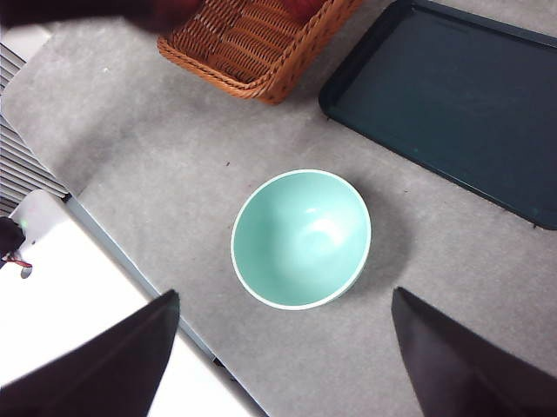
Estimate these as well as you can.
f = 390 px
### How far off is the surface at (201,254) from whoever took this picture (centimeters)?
41.0 cm.

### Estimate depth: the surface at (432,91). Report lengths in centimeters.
38.0 cm.

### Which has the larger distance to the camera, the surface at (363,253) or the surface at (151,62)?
The surface at (151,62).

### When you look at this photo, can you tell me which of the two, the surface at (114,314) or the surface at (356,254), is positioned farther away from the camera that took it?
The surface at (114,314).

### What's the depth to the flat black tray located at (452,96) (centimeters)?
37.1 cm.

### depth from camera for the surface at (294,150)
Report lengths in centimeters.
41.8 cm.

